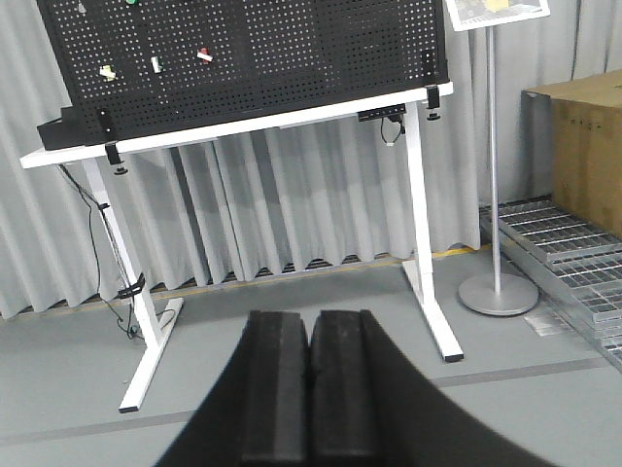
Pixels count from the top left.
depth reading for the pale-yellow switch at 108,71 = 1.24 m
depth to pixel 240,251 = 2.17 m
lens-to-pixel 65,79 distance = 1.25 m
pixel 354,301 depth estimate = 1.98 m
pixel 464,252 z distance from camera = 2.20 m
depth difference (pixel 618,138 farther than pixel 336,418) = 1.48 m
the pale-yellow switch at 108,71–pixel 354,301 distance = 1.24 m
